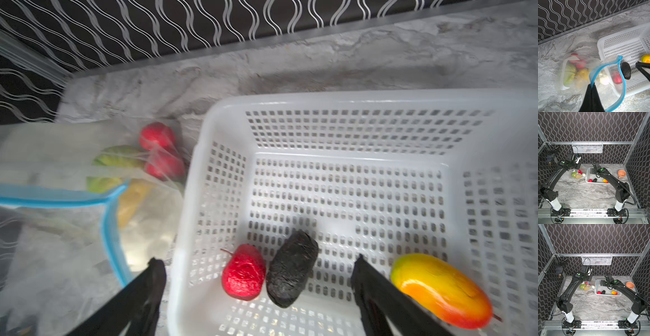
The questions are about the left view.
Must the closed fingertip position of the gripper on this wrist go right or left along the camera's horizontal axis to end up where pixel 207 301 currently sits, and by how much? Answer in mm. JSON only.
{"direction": "left", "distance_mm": 61}

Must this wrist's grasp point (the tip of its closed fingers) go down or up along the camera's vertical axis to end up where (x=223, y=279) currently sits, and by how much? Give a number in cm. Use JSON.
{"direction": "down", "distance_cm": 8.8}

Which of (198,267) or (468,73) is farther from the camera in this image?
(468,73)

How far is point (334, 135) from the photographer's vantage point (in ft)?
0.803

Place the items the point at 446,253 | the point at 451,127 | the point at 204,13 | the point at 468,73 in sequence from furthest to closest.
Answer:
the point at 204,13, the point at 468,73, the point at 446,253, the point at 451,127

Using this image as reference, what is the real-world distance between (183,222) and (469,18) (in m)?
0.492

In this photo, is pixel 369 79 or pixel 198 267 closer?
pixel 198 267

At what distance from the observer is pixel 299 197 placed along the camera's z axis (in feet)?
0.935

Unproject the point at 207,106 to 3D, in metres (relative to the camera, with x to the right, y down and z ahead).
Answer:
(-0.104, -0.104, 0.374)

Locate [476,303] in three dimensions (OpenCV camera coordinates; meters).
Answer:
(0.209, 0.127, 0.180)

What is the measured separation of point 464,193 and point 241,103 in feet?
0.946

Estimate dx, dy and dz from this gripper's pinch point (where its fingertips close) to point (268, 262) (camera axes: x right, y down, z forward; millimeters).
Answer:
(14, 88, 183)

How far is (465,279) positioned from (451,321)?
40 millimetres

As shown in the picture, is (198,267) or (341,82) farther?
(341,82)

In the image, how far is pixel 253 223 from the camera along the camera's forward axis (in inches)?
11.76

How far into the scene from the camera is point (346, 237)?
25.8 centimetres

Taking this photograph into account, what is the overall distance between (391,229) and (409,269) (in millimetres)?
50

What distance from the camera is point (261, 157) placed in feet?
1.035

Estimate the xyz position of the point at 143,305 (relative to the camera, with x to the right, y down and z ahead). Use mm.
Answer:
(-46, 54, 75)

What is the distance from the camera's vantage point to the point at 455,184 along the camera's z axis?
23.5 cm

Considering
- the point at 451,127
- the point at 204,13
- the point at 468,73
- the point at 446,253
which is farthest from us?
the point at 204,13

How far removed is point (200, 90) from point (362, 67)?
30.2 centimetres

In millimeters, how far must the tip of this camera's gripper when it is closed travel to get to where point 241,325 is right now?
174

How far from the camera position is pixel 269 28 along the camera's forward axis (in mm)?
387

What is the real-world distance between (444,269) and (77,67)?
854mm

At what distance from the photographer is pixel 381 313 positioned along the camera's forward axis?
8.1cm

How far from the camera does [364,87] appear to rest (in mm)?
303
